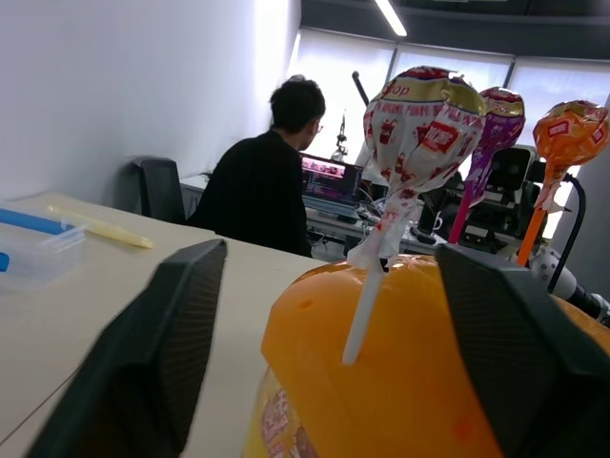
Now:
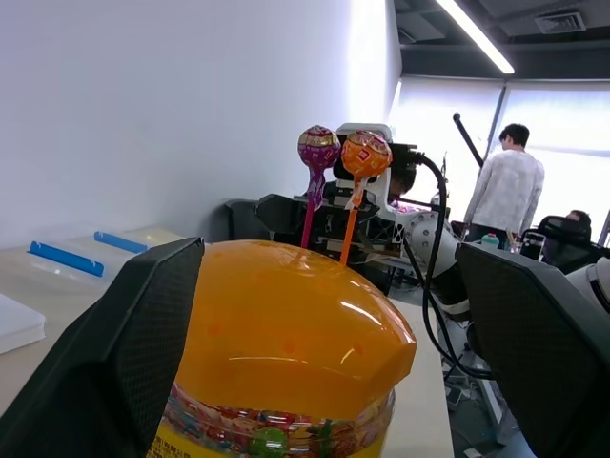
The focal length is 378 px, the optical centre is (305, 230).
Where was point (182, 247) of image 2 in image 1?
on the gripper
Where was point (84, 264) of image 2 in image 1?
out of view
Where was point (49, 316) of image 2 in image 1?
out of view
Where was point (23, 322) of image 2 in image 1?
out of view
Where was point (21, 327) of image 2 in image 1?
out of view
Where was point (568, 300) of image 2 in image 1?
on the gripper
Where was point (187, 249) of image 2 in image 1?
on the gripper
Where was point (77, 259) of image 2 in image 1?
out of view
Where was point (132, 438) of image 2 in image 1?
on the gripper
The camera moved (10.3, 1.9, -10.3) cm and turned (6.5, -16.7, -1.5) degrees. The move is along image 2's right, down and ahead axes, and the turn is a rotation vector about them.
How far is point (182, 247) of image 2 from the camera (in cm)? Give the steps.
Same point in image 1: it moves with the camera, so can't triangulate
Estimated depth ~ 8.7 cm
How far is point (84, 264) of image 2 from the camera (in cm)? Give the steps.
Same point in image 1: out of view, so can't triangulate
Estimated depth ~ 61.2 cm
